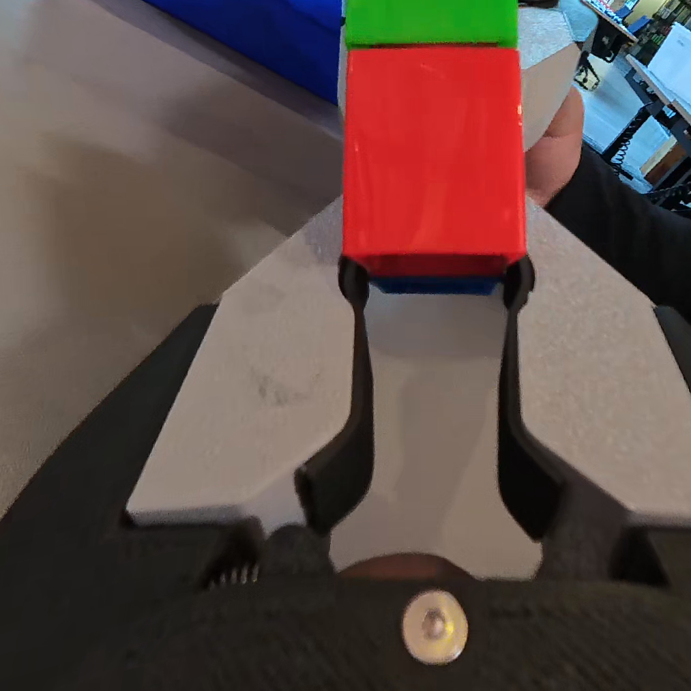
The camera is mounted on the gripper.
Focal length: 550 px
Q1. How far is point (194, 417) from where the picture was taken? (in centimeters) Number only.
A1. 8.2

Q2. Is the distance from the camera to point (241, 82) smaller than the distance from the camera to point (301, 449)? True or false?
A2. false

Q3. Is point (437, 499) less than 10 centimetres from the camera? True or false?
A3. false

Q4. Guess how far the red block at (434, 149) is from the lens. (in centimeters) Number only.
A4. 9.0

Q5. From this vantage point, how far off is point (257, 498)? (in centimeters) Number only.
A5. 7.1

Q6. What's the camera's distance to point (572, 558)? (in centimeters) Number only.
A6. 6.0

Q7. Would point (595, 248) be more than 50 centimetres from the camera in this shot? True or false?
A7. false

